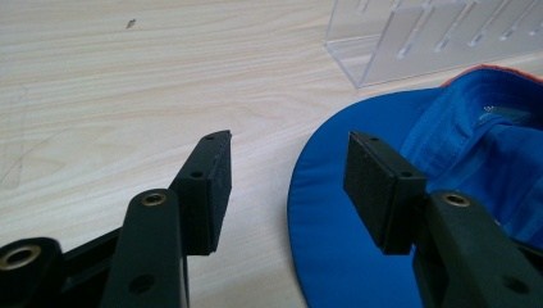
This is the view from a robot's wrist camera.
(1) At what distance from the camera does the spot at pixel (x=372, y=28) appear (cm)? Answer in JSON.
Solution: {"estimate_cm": 26.8}
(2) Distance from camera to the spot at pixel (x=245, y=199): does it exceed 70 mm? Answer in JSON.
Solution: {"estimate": true}
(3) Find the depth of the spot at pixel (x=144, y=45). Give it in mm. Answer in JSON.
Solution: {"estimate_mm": 237}
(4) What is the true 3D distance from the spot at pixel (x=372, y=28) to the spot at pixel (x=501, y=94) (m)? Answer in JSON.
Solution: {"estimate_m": 0.126}
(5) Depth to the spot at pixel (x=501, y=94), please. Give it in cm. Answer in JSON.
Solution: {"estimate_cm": 19.6}
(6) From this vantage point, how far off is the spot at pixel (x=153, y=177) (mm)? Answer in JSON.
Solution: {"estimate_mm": 169}
